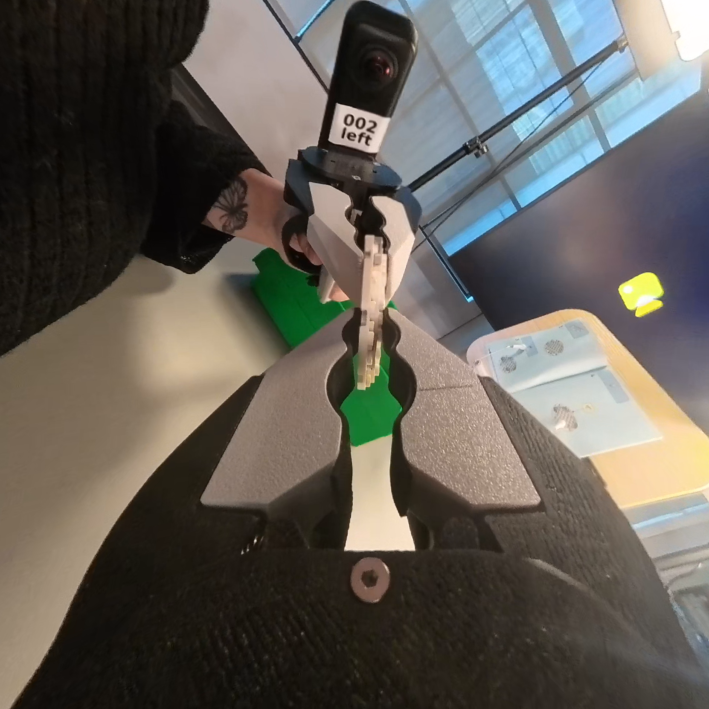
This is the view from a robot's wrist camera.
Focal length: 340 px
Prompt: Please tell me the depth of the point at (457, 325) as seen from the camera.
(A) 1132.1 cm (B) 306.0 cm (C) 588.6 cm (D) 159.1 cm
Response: B

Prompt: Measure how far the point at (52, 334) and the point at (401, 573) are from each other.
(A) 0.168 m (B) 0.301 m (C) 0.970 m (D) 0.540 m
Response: B

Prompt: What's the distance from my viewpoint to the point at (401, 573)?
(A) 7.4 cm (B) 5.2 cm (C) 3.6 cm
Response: B

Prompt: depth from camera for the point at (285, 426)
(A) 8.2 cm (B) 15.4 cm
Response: A

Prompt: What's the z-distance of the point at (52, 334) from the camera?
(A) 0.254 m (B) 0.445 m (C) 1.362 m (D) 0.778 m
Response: A

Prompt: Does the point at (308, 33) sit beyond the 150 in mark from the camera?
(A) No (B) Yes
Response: A

